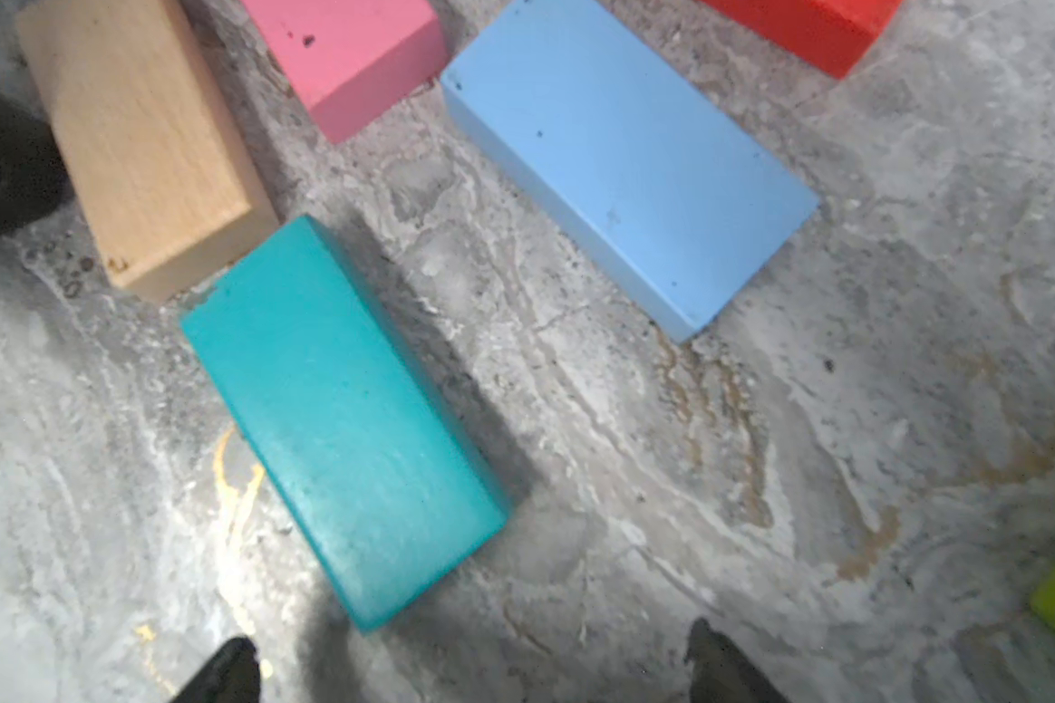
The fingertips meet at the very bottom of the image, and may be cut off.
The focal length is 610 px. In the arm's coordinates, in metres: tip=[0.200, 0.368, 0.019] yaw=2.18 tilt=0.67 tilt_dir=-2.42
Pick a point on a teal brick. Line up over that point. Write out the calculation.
Teal brick: pixel (343, 415)
Spot straight below the gripper: (488, 654)
Gap right in the picture ≈ -0.022 m
Gap up in the picture ≈ 0.037 m
Picture right, in the arm's axes = (cos(yaw), sin(yaw)) = (cos(2.18), sin(2.18)) = (-0.572, 0.820)
Picture up, in the arm's axes = (-sin(yaw), cos(yaw)) = (-0.820, -0.572)
Move = gap right × picture right + gap up × picture up = -0.022 × (-0.572, 0.820) + 0.037 × (-0.820, -0.572) = (-0.018, -0.039) m
Goal = tip + move = (0.200, 0.368) + (-0.018, -0.039) = (0.182, 0.329) m
Length of the move = √((-0.018)² + (-0.039)²) = 0.043 m
Lined up to begin with (within 0.02 m)? 0.043 ≥ 0.02, so no
